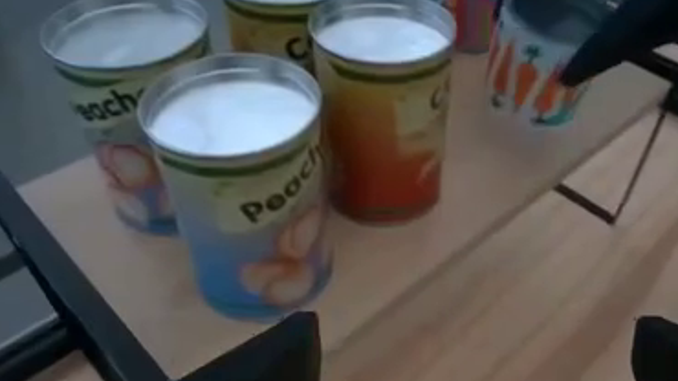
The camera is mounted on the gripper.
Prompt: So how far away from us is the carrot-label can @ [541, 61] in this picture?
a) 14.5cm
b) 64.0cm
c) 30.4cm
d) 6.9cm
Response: c

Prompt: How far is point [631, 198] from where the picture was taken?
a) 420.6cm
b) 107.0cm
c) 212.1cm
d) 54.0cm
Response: d

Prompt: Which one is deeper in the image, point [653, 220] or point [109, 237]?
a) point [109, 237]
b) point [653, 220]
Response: b

